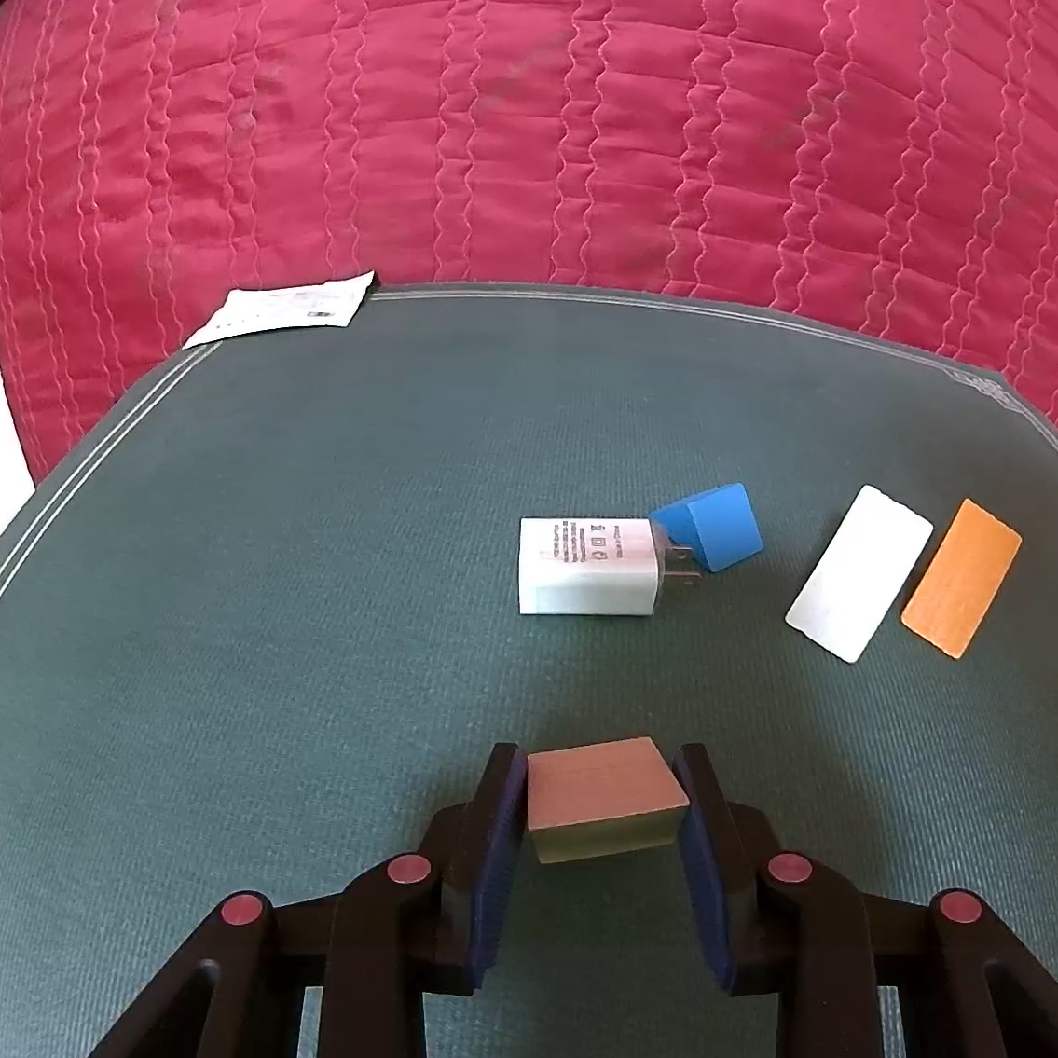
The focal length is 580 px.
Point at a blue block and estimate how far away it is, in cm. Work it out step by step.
Pixel: (717, 523)
Opposite edges: (694, 494), (722, 570)
Apparent size = sqrt((722 - 694)**2 + (570 - 494)**2) = 81 px
Physical size ~ 3.0 cm
Distance from the camera = focal length * physical size / apparent size = 580 * 3.0 / 81 = 21.5 cm
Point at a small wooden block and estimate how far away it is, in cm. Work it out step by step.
Pixel: (606, 798)
Opposite edges: (527, 811), (682, 787)
Apparent size = sqrt((682 - 527)**2 + (811 - 787)**2) = 157 px
Physical size ~ 2.9 cm
Distance from the camera = focal length * physical size / apparent size = 580 * 2.9 / 157 = 10.7 cm
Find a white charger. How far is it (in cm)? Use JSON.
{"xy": [588, 566], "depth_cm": 17.0}
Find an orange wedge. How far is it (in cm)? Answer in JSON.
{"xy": [962, 576], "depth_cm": 19.1}
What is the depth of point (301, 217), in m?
0.362
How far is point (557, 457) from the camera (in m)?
0.250
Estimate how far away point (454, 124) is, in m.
0.330
